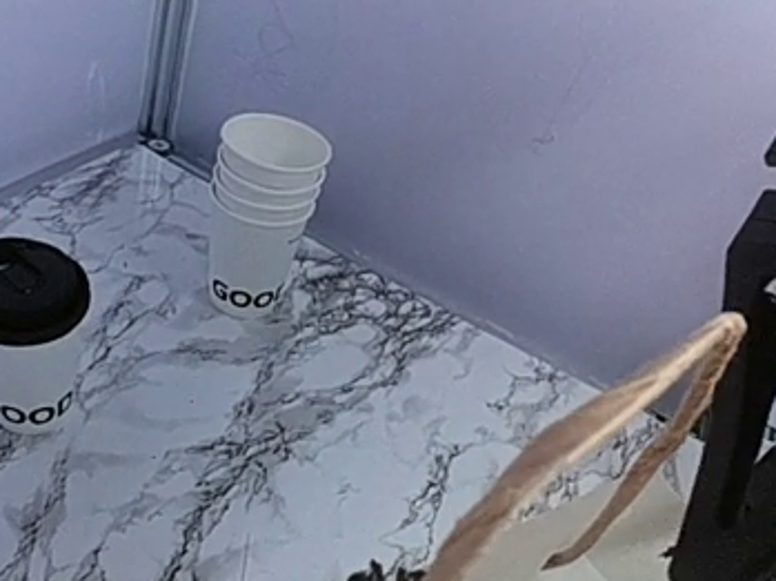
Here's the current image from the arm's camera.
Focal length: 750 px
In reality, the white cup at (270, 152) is 0.089 meters wide.
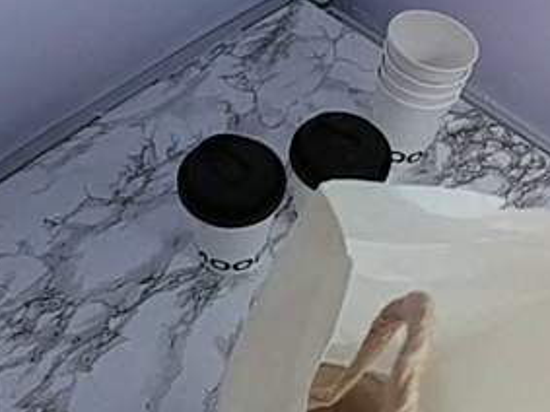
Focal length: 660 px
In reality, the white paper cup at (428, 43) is 0.088 meters wide.
